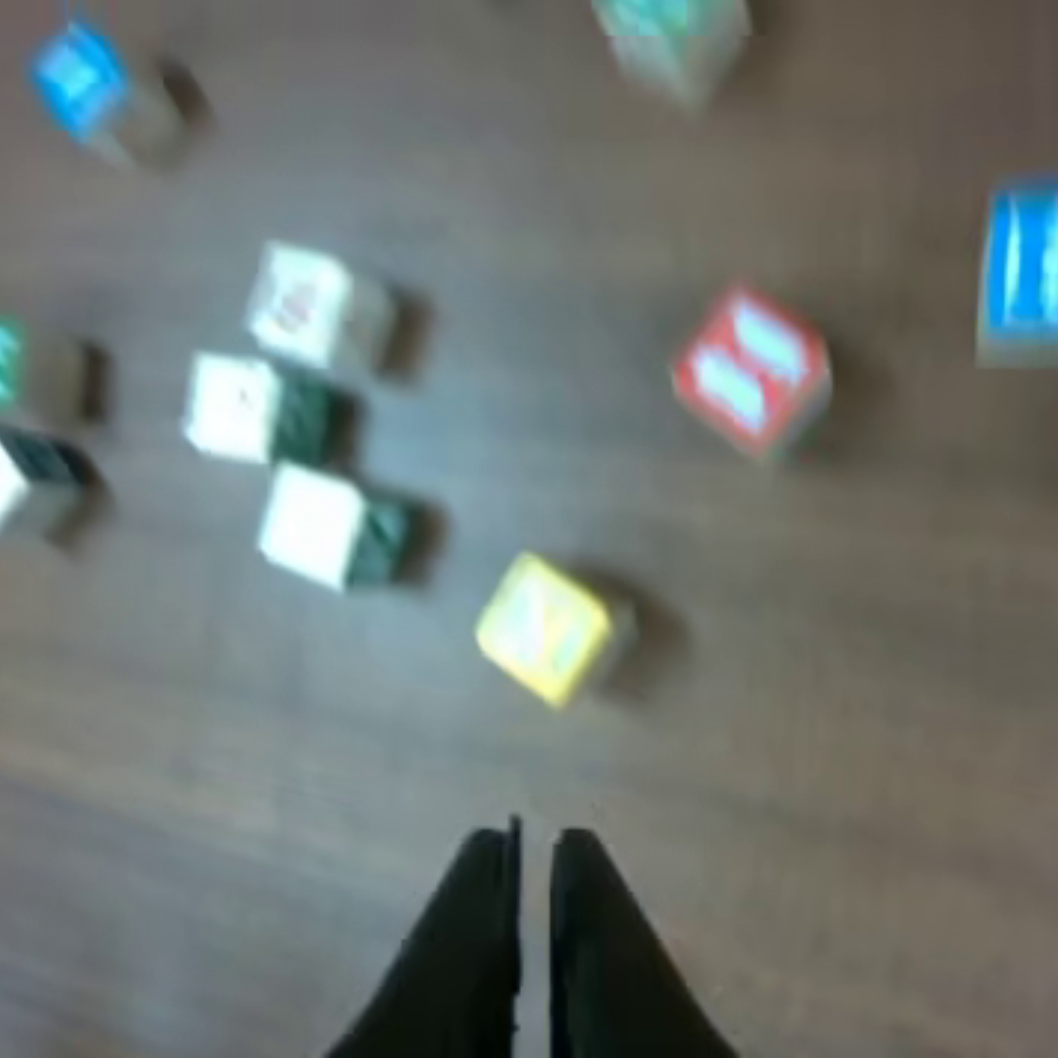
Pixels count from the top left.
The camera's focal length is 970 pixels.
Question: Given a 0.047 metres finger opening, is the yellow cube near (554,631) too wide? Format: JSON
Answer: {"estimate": false}

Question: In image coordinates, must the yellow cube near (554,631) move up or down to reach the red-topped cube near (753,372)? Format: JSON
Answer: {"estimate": "up"}

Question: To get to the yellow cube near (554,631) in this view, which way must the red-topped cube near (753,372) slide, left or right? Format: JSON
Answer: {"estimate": "left"}

